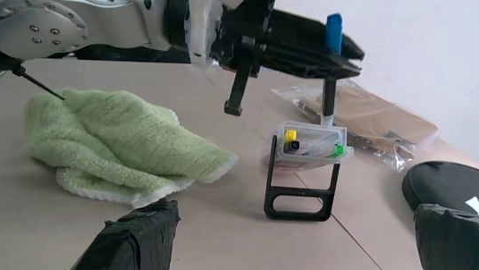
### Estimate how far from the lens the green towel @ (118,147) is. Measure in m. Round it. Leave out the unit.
0.37

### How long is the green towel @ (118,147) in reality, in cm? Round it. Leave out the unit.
23

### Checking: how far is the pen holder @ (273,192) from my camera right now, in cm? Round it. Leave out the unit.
36

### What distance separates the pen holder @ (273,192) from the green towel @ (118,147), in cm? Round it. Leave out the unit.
17

